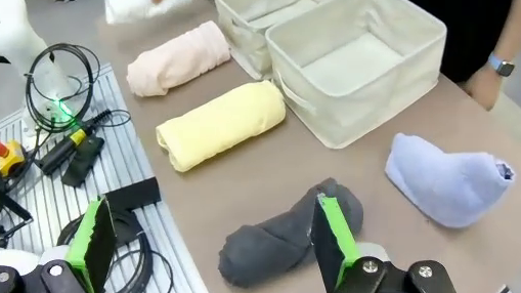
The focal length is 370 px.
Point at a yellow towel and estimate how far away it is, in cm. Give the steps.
Position in the image: (249, 110)
Edge pixels: (168, 150), (280, 94)
Apparent size = √((280 − 168)² + (150 − 94)²) = 125 px
True size ≈ 22.0 cm
Depth = focal length × true size / apparent size = 370 × 22.0 / 125 = 65.1 cm
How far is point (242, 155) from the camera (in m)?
0.654
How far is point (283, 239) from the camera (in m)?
0.456
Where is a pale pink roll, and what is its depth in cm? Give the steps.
Position in the image: (199, 50)
Edge pixels: (130, 85), (224, 38)
Apparent size = √((224 − 130)² + (85 − 38)²) = 105 px
True size ≈ 22.9 cm
Depth = focal length × true size / apparent size = 370 × 22.9 / 105 = 80.7 cm
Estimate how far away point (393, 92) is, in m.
0.574
